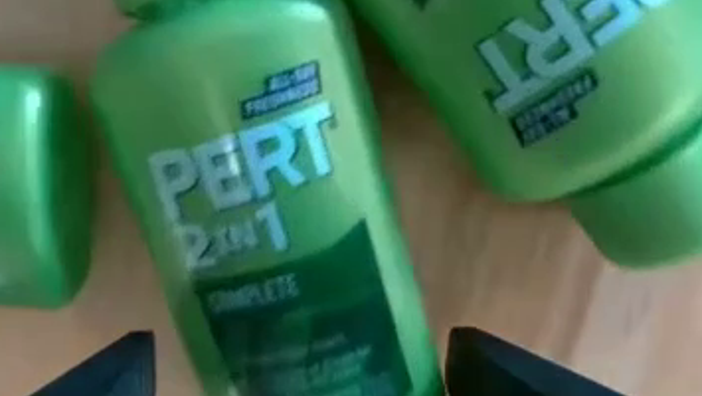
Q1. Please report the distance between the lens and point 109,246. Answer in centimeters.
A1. I'd estimate 10.2 cm.

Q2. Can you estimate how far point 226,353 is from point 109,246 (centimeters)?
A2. Straight line: 3.4 cm.

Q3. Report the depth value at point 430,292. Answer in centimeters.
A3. That's 10.6 cm.

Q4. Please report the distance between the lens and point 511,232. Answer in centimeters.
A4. Somewhere near 10.3 cm.

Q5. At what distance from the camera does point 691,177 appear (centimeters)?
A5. 8.0 cm, roughly.

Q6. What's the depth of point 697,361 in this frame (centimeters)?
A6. 11.2 cm, roughly.

